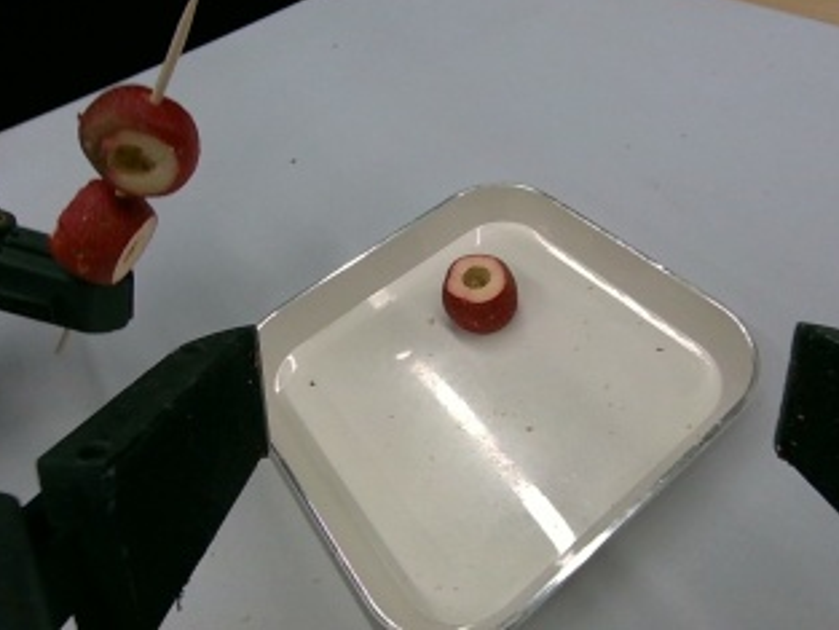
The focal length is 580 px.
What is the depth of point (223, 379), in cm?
8.1
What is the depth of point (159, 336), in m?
0.268
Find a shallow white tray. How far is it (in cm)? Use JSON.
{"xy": [475, 449], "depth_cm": 20.3}
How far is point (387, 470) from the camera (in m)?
0.203
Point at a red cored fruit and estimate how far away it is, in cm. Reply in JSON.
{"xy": [478, 290], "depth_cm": 22.3}
